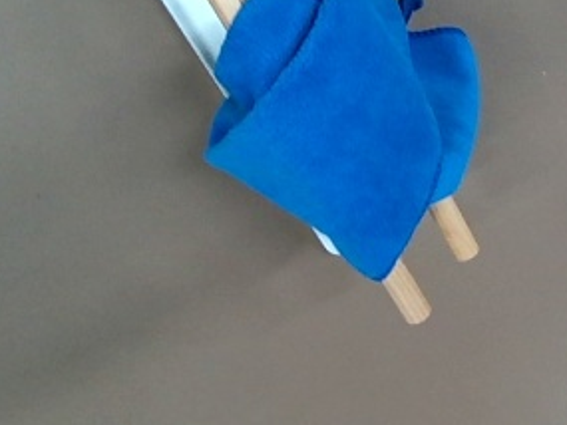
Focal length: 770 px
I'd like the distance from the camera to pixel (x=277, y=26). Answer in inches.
13.0 in
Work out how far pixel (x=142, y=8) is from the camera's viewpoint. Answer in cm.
46.0 cm
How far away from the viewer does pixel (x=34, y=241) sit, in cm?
49.9 cm
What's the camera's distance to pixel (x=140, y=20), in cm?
46.2 cm
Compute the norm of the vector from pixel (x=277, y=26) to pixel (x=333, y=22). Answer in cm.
2.6 cm
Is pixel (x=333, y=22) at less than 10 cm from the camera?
no
